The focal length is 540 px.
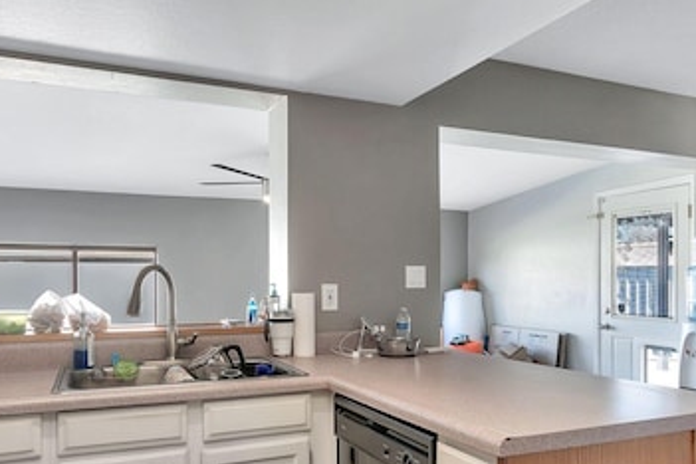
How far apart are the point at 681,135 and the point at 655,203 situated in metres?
1.03

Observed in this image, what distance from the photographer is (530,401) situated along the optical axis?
1.42 meters

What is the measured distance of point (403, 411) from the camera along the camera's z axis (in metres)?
1.39

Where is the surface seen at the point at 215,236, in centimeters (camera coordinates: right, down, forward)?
(-157, 8, 625)

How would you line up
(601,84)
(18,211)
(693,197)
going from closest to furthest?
(601,84)
(693,197)
(18,211)

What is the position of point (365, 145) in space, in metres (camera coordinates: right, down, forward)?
(0.08, -0.40, 2.65)

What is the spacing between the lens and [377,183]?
2.66 meters

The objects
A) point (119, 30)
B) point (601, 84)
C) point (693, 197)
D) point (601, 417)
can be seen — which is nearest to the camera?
point (601, 417)

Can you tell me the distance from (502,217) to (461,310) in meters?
1.18

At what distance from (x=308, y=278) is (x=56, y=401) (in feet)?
4.02

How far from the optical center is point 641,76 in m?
3.18

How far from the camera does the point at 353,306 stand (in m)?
2.56

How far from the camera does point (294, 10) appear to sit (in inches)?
70.9

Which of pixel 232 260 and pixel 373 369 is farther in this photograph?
pixel 232 260

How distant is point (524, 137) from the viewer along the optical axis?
9.78 feet

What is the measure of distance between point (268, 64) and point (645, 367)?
12.9 feet

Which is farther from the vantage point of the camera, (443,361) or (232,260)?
(232,260)

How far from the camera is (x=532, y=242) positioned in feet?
19.1

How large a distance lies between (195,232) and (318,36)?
14.9 feet

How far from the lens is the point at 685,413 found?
49.9 inches

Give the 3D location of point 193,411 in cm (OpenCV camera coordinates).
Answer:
(-49, 57, 164)

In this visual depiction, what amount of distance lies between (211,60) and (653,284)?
384cm

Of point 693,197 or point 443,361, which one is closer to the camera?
point 443,361
